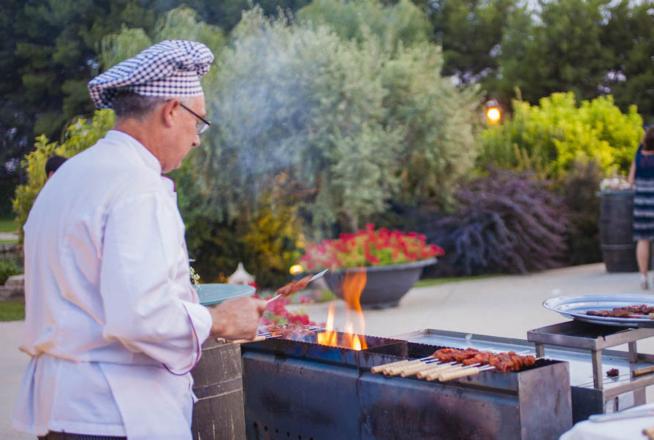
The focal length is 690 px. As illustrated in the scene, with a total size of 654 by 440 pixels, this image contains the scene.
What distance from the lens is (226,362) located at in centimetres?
300

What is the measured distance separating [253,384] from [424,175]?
30.0ft

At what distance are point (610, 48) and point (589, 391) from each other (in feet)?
86.8

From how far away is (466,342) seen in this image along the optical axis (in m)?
2.88

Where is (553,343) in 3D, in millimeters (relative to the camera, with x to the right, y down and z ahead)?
(719, 391, 2178)

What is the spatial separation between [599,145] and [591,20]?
13139 mm

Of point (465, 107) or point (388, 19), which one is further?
point (388, 19)

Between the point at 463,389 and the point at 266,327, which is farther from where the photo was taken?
the point at 266,327

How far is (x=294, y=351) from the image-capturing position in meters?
2.62

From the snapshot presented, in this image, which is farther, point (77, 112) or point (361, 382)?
point (77, 112)

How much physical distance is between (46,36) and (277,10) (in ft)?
17.4

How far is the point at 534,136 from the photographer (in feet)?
49.5

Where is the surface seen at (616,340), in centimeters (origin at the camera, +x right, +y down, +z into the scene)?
(87, 36, 207)

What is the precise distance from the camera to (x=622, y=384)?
6.85ft

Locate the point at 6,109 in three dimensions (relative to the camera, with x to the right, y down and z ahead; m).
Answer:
(-5.68, -1.96, 12.16)

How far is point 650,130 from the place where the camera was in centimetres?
779

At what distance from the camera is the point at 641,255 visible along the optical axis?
26.0 feet

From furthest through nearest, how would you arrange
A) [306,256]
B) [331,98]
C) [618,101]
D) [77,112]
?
[618,101]
[77,112]
[331,98]
[306,256]

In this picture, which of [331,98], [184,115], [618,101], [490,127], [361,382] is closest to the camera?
[184,115]

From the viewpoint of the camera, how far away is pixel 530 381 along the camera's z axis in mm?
1840

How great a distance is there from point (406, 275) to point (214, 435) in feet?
15.9

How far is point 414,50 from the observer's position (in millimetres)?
12555

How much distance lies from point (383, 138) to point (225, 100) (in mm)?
2621
